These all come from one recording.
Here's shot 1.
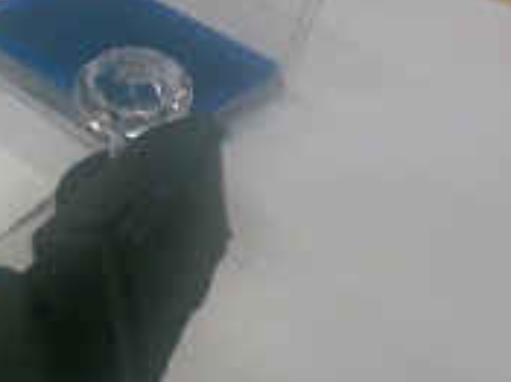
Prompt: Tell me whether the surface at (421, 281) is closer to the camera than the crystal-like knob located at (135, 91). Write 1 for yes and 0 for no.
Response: 0

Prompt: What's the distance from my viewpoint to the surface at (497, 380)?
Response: Close to 211 millimetres.

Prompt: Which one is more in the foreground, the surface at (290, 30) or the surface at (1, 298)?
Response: That's the surface at (1, 298).

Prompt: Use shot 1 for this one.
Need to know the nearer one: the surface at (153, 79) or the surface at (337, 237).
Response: That would be the surface at (153, 79).

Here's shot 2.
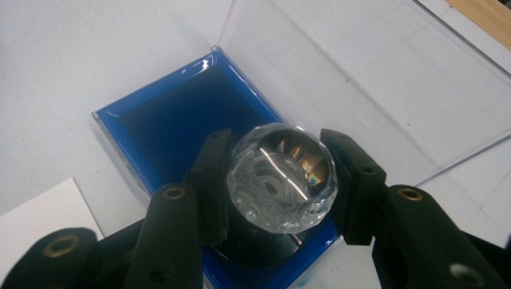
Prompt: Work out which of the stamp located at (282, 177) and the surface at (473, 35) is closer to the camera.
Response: The stamp located at (282, 177), I think.

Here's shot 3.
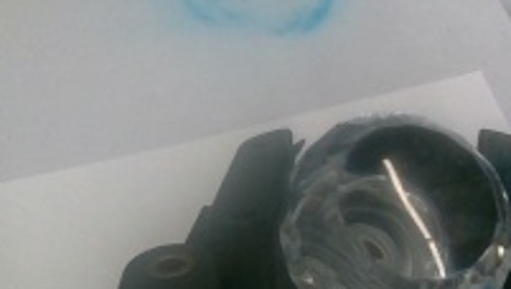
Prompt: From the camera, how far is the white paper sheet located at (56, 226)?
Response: 141 millimetres from the camera.

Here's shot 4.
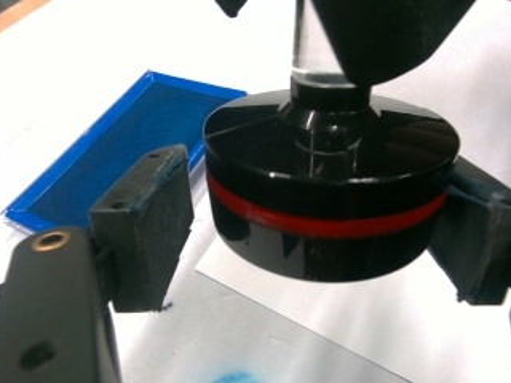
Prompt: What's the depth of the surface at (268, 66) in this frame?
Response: The camera is 265 millimetres from the surface at (268, 66).

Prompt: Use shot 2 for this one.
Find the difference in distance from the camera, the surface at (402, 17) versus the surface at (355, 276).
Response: It's 89 millimetres farther away.

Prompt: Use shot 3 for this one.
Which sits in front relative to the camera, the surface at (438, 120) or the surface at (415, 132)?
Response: It's the surface at (415, 132).

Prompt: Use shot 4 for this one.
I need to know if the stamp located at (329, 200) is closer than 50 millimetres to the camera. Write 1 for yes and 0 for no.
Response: 0

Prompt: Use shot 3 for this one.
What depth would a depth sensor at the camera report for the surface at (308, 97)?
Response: The depth is 158 millimetres.

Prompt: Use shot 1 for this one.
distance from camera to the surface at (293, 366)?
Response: Maybe 213 millimetres.

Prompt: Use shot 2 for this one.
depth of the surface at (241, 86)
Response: 161 millimetres, roughly.

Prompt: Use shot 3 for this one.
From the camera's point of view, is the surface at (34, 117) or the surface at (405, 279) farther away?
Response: The surface at (34, 117), it's more distant.

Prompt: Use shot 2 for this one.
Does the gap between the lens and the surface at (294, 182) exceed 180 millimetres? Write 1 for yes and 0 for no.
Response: 0

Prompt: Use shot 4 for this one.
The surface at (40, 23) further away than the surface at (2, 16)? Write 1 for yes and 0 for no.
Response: 0

